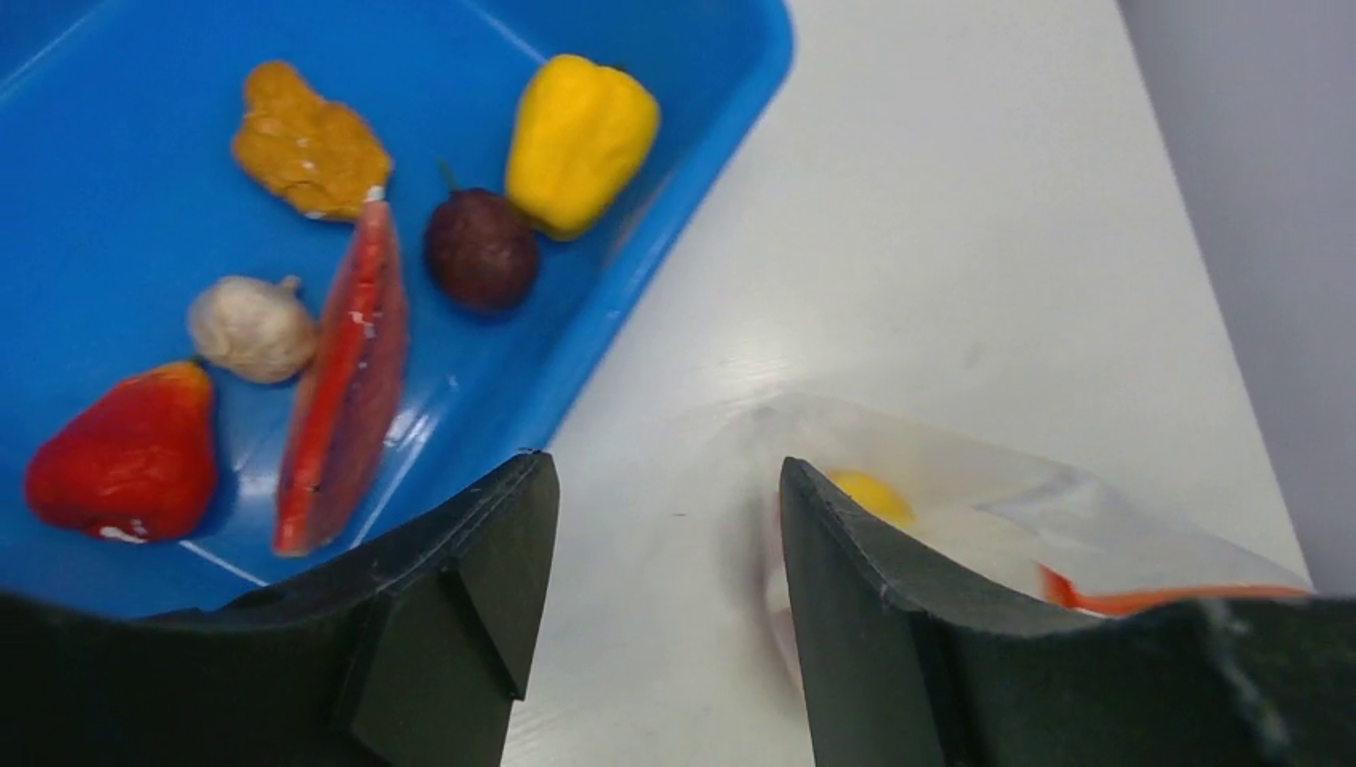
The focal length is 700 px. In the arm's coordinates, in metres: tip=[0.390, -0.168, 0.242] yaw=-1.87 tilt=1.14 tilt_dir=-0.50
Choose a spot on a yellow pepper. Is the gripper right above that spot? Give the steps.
Yellow pepper: at (586, 128)
Spot straight below the gripper: (504, 510)
Error right in the picture ~ 0.020 m
Error up in the picture ~ 0.187 m
Picture right, in the arm's axes = (cos(yaw), sin(yaw)) = (cos(-1.87), sin(-1.87)) = (-0.295, -0.956)
Picture up, in the arm's axes = (-sin(yaw), cos(yaw)) = (0.956, -0.295)
Move = error right * picture right + error up * picture up = 0.020 * (-0.295, -0.956) + 0.187 * (0.956, -0.295) = (0.173, -0.074) m
Target = tip + move = (0.390, -0.168) + (0.173, -0.074) = (0.563, -0.242) m
Distance to move = sqrt(0.173**2 + (-0.074)**2) = 0.188 m
Lined up (within 0.02 m)? 0.188 >= 0.02, so no
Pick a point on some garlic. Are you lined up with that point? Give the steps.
Garlic: at (251, 326)
Spot straight below the gripper: (504, 510)
Error right in the picture ~ -0.117 m
Error up in the picture ~ 0.073 m
Picture right, in the arm's axes = (cos(yaw), sin(yaw)) = (cos(-1.87), sin(-1.87)) = (-0.295, -0.956)
Picture up, in the arm's axes = (-sin(yaw), cos(yaw)) = (0.956, -0.295)
Move = error right * picture right + error up * picture up = -0.117 * (-0.295, -0.956) + 0.073 * (0.956, -0.295) = (0.104, 0.090) m
Target = tip + move = (0.390, -0.168) + (0.104, 0.090) = (0.494, -0.078) m
Distance to move = sqrt(0.104**2 + 0.090**2) = 0.138 m
Lined up (within 0.02 m)? 0.138 >= 0.02, so no
